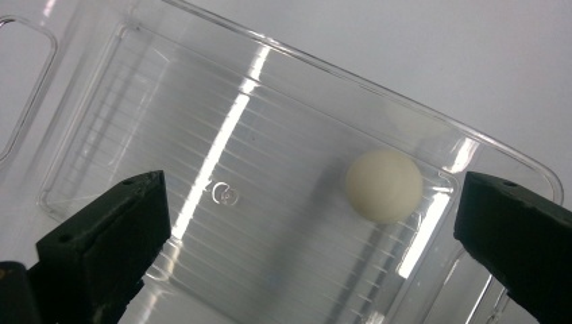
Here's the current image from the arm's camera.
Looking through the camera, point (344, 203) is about 19.2 cm away.
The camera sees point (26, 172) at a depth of 22.7 cm.
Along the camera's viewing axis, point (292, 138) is 19.7 cm out.
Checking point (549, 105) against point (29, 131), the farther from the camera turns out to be point (29, 131).
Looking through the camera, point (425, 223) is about 18.5 cm away.
